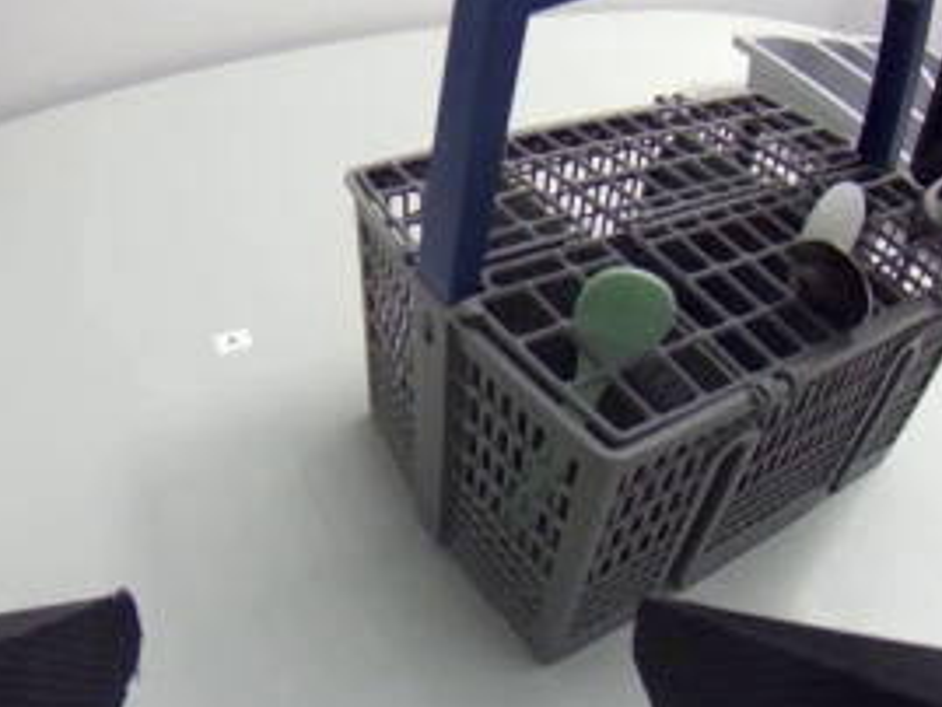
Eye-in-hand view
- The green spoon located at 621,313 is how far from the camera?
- 185 millimeters
